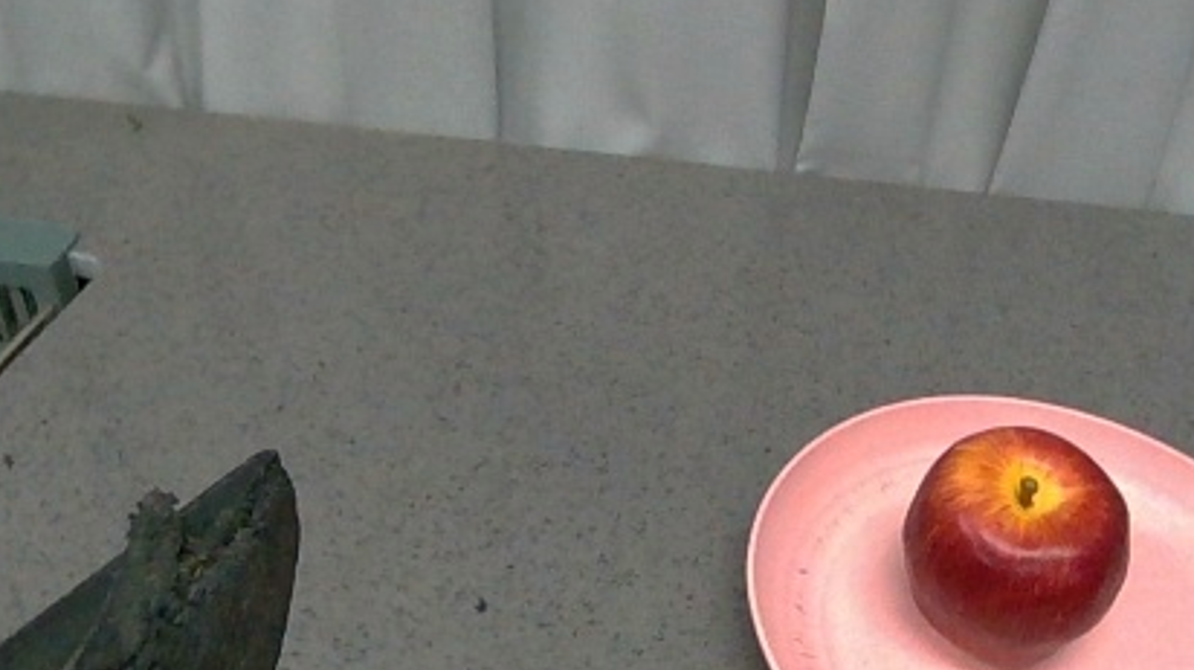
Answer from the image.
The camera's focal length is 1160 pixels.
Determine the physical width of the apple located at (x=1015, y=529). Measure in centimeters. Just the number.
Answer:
8
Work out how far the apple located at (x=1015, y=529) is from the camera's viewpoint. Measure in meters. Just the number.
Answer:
0.40
